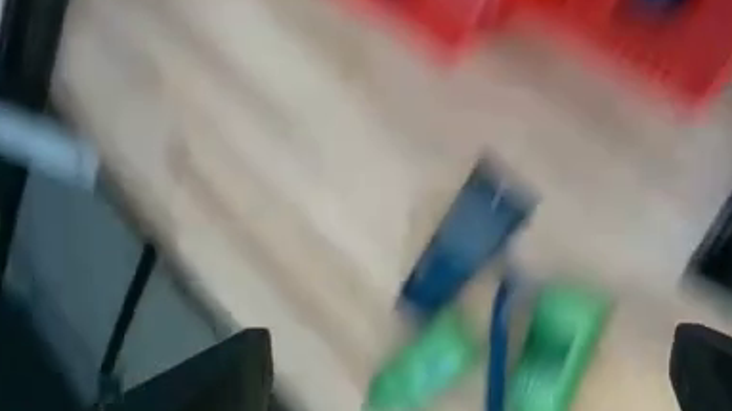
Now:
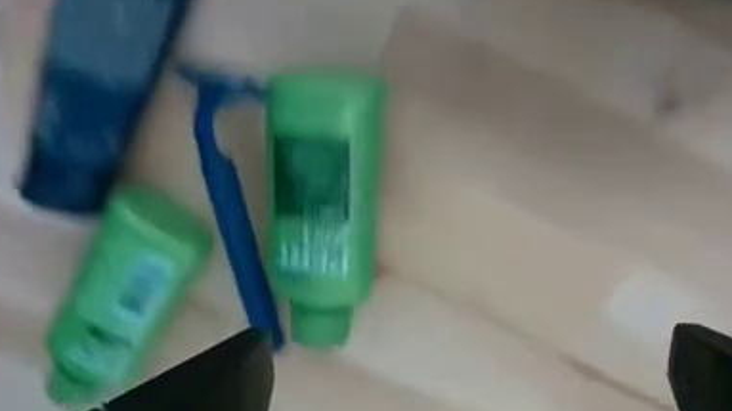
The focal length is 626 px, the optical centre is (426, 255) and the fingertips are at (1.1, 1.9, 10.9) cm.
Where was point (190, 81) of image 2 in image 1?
[499, 271]
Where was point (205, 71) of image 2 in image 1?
[508, 274]
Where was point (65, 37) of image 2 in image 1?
[446, 231]
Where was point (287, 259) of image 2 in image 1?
[520, 380]
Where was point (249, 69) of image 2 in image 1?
[534, 274]
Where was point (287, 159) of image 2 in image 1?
[540, 327]
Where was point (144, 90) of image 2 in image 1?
[474, 269]
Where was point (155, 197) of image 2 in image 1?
[460, 320]
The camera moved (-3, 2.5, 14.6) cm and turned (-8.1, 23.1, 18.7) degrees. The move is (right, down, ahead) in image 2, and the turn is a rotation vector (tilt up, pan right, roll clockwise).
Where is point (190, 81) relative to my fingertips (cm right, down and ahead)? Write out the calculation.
Same point in image 1: (499, 271)
Lens distortion: small
Corrected for the turn = (499, 271) rotated by (8.1, -23.1, -18.7) degrees = (231, 199)
Parallax in y = 199 - 81 = 118 px
Pixels from centre = 199 - 255 = -56 px
Depth = (focal length * move down - pixels from centre * move ahead) / parallax = (626 * 2.5 - (-56) * 14.6) / 118 = (1565 - (-817.6)) / 118 = 2382.6 / 118 = 20.2 cm
Right of the camera = (x - centre x) * depth / focal length = (190 - 426) * 20.2 / 626 = -7.6 cm
Down from the camera = (y - centre y) * depth / focal length = (81 - 255) * 20.2 / 626 = -5.6 cm
From the fingertips = (right, down, depth) - fingertips = (-7.6, -5.6, 20.2) - (1.1, 1.9, 10.9) = (-8.7, -7.5, 9.3) cm
Between the fingers? no
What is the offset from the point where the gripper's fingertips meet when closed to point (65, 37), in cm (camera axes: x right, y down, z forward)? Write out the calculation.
Same point in image 1: (446, 231)
Lens distortion: small
Corrected for the turn = (446, 231) rotated by (8.1, -23.1, -18.7) degrees = (159, 175)
Parallax in y = 175 - 37 = 138 px
Pixels from centre = 175 - 255 = -80 px
Depth = (focal length * move down - pixels from centre * move ahead) / parallax = (626 * 2.5 - (-80) * 14.6) / 138 = (1565 - (-1168)) / 138 = 2733 / 138 = 19.8 cm
Right of the camera = (x - centre x) * depth / focal length = (65 - 426) * 19.8 / 626 = -11.4 cm
Down from the camera = (y - centre y) * depth / focal length = (37 - 255) * 19.8 / 626 = -6.9 cm
From the fingertips = (right, down, depth) - fingertips = (-11.4, -6.9, 19.8) - (1.1, 1.9, 10.9) = (-12.5, -8.8, 8.9) cm
Between the fingers? no
